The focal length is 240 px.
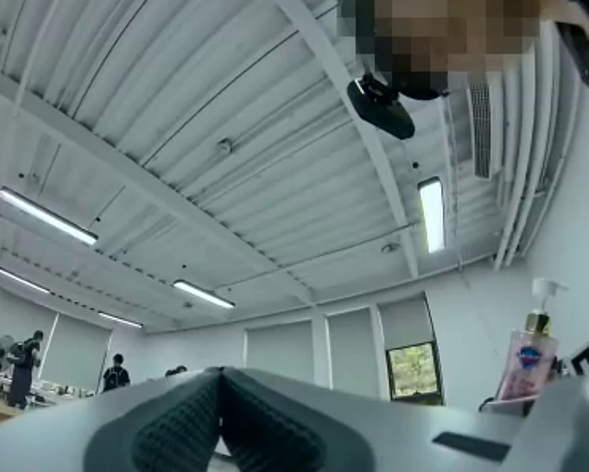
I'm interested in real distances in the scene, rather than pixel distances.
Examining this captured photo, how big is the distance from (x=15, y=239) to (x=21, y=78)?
9.991ft

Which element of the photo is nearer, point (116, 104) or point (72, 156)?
point (116, 104)

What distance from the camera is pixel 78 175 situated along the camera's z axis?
1.619 meters

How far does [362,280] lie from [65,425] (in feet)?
13.073

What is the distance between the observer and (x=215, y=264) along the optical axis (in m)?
3.159

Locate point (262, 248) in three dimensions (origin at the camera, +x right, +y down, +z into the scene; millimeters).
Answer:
(-383, 156, 2965)

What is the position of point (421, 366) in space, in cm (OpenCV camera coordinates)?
(196.0, 182.8, 329.7)

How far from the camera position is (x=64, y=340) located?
3604 mm

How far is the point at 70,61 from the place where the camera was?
0.921m

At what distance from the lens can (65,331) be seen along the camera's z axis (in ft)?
12.174

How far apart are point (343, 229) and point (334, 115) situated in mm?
1380

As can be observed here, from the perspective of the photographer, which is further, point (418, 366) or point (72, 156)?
point (418, 366)

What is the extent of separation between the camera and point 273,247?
2.950 m

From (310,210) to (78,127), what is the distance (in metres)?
2.199

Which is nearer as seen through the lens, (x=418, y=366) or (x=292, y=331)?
(x=418, y=366)

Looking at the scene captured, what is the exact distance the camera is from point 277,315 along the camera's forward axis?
14.661ft

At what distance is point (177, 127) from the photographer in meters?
1.528
